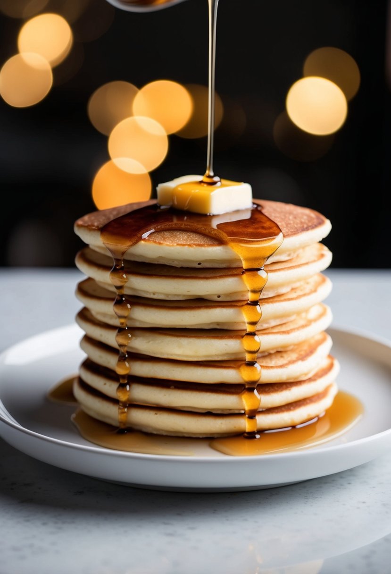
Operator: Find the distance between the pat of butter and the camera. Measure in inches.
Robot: 19.3
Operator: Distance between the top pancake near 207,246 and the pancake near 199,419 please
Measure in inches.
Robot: 2.9
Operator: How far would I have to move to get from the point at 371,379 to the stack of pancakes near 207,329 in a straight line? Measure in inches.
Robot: 4.7
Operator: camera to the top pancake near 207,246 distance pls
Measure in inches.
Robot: 18.2
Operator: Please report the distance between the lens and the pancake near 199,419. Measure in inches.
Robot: 18.5
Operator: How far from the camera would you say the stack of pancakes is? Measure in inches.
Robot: 18.7
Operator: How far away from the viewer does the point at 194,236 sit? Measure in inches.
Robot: 18.6
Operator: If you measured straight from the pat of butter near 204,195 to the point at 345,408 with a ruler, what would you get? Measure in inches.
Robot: 4.7
